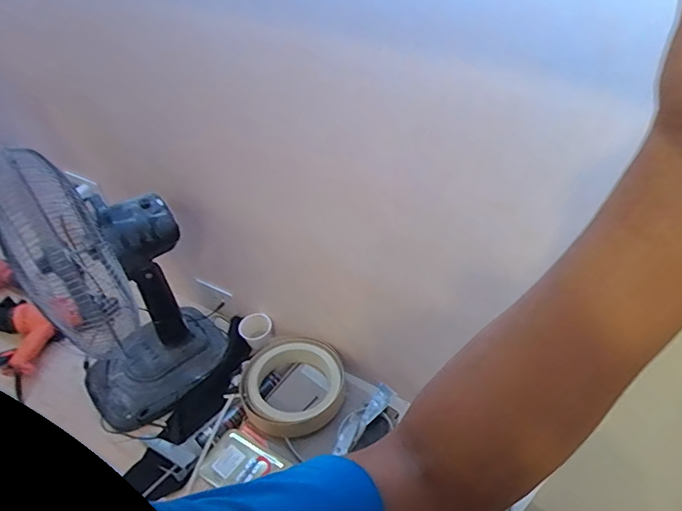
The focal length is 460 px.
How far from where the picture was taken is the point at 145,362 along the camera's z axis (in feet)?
3.638

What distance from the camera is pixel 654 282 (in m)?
0.198

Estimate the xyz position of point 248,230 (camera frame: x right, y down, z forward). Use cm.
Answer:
(-22.5, -6.0, 114.1)

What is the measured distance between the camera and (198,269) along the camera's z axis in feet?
3.933

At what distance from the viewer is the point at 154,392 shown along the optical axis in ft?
3.539

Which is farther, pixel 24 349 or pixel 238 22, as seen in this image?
pixel 24 349

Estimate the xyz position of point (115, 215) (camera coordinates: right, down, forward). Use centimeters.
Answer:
(-41.1, -7.4, 86.9)

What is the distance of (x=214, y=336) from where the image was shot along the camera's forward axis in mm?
1179

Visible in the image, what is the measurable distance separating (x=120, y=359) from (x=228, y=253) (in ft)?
1.138

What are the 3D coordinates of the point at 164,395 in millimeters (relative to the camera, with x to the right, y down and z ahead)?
(-401, 320, 1074)

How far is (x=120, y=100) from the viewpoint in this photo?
760 millimetres

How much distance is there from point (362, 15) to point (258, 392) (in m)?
0.799

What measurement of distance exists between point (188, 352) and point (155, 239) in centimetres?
33.6

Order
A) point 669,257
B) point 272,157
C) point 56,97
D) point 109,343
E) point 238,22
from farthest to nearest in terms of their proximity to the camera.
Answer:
point 109,343 > point 272,157 > point 56,97 > point 238,22 > point 669,257

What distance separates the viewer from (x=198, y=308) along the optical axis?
1.245 m

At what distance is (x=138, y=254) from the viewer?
3.041 feet

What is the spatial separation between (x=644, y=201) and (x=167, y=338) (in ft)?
3.640

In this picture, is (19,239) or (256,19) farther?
(19,239)

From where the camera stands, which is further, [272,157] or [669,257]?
[272,157]

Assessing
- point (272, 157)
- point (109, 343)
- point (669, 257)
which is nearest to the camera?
point (669, 257)

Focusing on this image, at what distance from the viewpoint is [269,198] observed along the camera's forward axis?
3.543 feet

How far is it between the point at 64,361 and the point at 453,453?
1182 mm

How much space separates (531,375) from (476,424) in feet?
0.158
